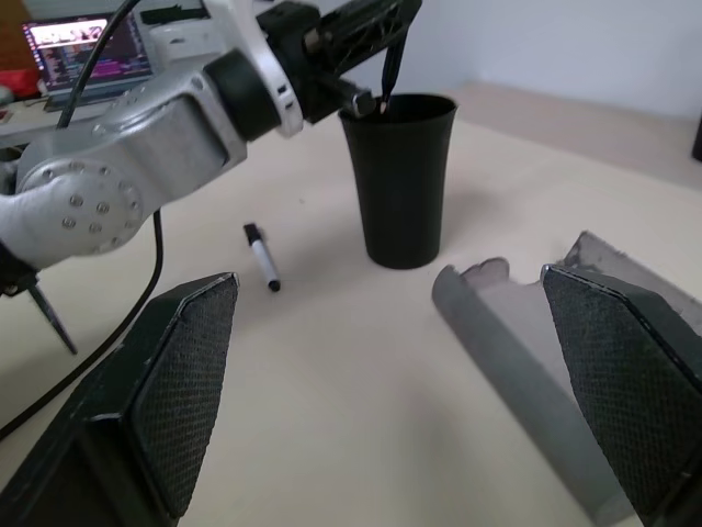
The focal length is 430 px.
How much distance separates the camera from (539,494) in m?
0.17

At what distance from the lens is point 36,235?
0.20 meters

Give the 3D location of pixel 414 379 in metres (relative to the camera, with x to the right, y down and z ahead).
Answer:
(0.036, 0.062, 0.229)

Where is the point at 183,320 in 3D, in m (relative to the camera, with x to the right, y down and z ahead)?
(-0.027, 0.010, 0.072)

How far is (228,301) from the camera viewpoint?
96 mm

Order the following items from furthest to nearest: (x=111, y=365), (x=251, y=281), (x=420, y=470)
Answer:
(x=251, y=281) → (x=420, y=470) → (x=111, y=365)

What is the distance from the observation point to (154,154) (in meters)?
0.20

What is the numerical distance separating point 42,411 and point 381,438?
0.19 m

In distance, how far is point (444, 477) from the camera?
18.2 centimetres

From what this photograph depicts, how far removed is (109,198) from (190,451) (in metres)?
0.17

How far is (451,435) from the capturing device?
0.20 meters

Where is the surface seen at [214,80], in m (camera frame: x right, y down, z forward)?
(-0.064, -0.089, 0.210)

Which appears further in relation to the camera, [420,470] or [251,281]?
[251,281]

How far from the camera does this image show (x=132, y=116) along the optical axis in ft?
0.66

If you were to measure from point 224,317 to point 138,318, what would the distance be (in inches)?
0.89

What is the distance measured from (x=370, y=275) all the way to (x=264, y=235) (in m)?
0.11

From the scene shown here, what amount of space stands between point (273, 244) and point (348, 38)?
0.18 metres

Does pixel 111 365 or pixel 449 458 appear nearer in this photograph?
pixel 111 365

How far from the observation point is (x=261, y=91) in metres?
0.21

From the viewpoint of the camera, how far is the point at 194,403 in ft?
0.24

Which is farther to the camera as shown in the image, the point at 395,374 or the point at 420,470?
the point at 395,374

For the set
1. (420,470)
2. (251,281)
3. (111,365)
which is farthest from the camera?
(251,281)

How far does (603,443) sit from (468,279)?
181 mm
